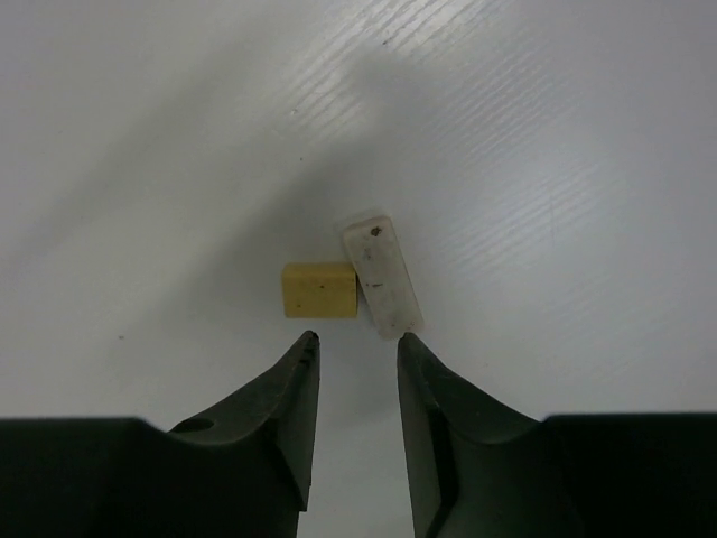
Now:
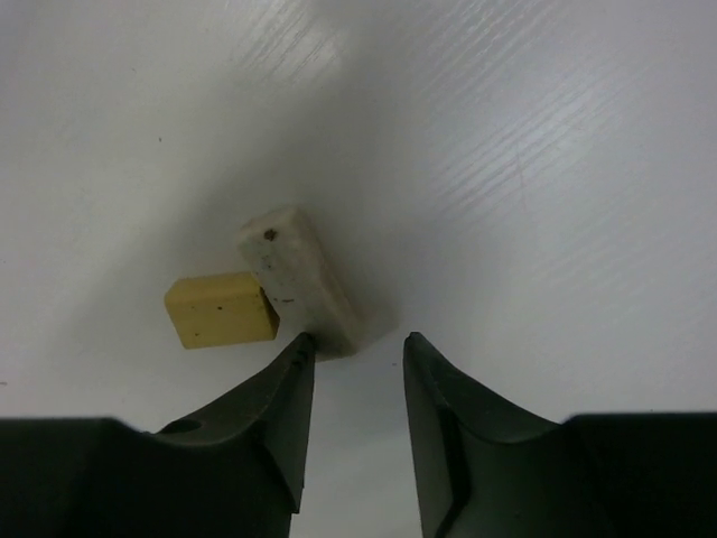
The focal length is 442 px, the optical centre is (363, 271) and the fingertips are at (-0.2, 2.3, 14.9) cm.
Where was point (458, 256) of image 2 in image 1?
[501, 267]
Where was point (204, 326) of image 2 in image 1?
[306, 300]
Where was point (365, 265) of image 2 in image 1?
[433, 266]
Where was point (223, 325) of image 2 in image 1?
[321, 301]
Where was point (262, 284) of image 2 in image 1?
[358, 271]
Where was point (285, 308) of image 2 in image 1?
[372, 292]
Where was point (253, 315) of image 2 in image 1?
[346, 296]
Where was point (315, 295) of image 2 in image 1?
[400, 281]
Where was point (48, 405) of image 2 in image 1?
[151, 358]
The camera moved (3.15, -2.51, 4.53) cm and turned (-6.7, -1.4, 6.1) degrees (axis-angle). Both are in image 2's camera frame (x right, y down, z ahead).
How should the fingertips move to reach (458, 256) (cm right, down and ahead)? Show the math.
In image 1: (501, 267)
Lens distortion: small
Corrected for the turn = (501, 267) rotated by (6.7, 1.4, -6.1) degrees = (510, 199)
Parallax in y = 199 - 256 = -57 px
Pixels from centre = 199 - 271 = -72 px
Depth = (focal length * move down - pixels from centre * move ahead) / parallax = (442 * (-2.51) - (-72) * 4.53) / (-57) = (-1109.42 - (-326.16)) / (-57) = -783.26 / (-57) = 13.7 cm
Right of the camera = (x - centre x) * depth / focal length = (458 - 363) * 13.7 / 442 = 2.9 cm
Down from the camera = (y - centre y) * depth / focal length = (256 - 271) * 13.7 / 442 = -0.5 cm
Offset = (right, down, depth) - fingertips = (2.9, -0.5, 13.7) - (-0.2, 2.3, 14.9) = (3.1, -2.8, -1.2) cm
Is that point where the fingertips would close? no
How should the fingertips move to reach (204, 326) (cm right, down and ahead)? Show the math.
In image 1: (306, 300)
Lens distortion: small
Corrected for the turn = (306, 300) rotated by (6.7, 1.4, -6.1) degrees = (318, 254)
Parallax in x = 318 - 204 = 114 px
Pixels from centre = 318 - 363 = -45 px
Depth = (focal length * move right - pixels from centre * move ahead) / parallax = (442 * 3.15 - (-45) * 4.53) / 114 = (1392.3 - (-203.85)) / 114 = 1596.15 / 114 = 14.0 cm
Right of the camera = (x - centre x) * depth / focal length = (204 - 363) * 14.0 / 442 = -5.0 cm
Down from the camera = (y - centre y) * depth / focal length = (326 - 271) * 14.0 / 442 = 1.7 cm
Offset = (right, down, depth) - fingertips = (-5.0, 1.7, 14.0) - (-0.2, 2.3, 14.9) = (-4.8, -0.6, -0.9) cm
Is that point where the fingertips would close? maybe
